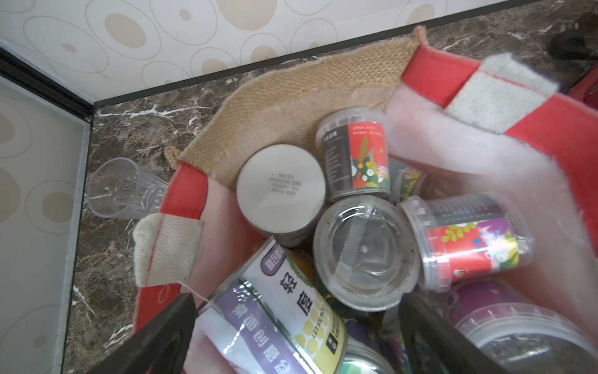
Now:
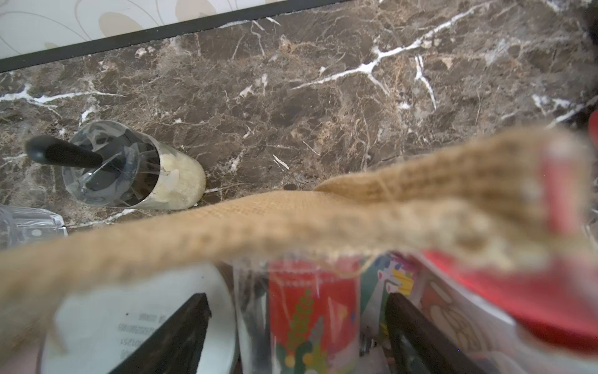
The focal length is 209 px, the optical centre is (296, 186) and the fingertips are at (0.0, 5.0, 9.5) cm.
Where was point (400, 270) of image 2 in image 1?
[412, 170]
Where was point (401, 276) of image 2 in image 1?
[413, 172]
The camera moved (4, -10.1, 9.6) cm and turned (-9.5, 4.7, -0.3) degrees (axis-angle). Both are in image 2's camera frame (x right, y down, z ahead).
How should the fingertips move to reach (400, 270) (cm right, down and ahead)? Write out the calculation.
In image 1: (412, 170)
Lens distortion: small
Corrected for the turn = (412, 170) rotated by (9.5, -4.7, 0.3) degrees = (393, 136)
Parallax in y = 136 − 270 = -134 px
Pixels from centre = 136 − 186 = -50 px
Depth = (focal length × move down − pixels from centre × move ahead) / parallax = (209 × (-10.1) − (-50) × 9.6) / (-134) = (-2110.9 − (-480)) / (-134) = -1630.9 / (-134) = 12.2 cm
Right of the camera ≈ 6.1 cm
Down from the camera ≈ 4.6 cm
Offset = (right, down, depth) − fingertips = (6.1, 4.6, 12.2) − (0.0, 5.0, 9.5) = (6.1, -0.4, 2.7) cm
Would closing now pinch that exact spot? no
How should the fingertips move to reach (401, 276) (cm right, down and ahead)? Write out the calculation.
In image 1: (413, 172)
Lens distortion: small
Corrected for the turn = (413, 172) rotated by (9.5, -4.7, 0.3) degrees = (394, 138)
Parallax in y = 138 − 276 = -138 px
Pixels from centre = 138 − 186 = -48 px
Depth = (focal length × move down − pixels from centre × move ahead) / parallax = (209 × (-10.1) − (-48) × 9.6) / (-138) = (-2110.9 − (-460.8)) / (-138) = -1650.1 / (-138) = 12.0 cm
Right of the camera ≈ 6.1 cm
Down from the camera ≈ 4.8 cm
Offset = (right, down, depth) − fingertips = (6.1, 4.8, 12.0) − (0.0, 5.0, 9.5) = (6.1, -0.2, 2.5) cm
Would closing now pinch that exact spot? no
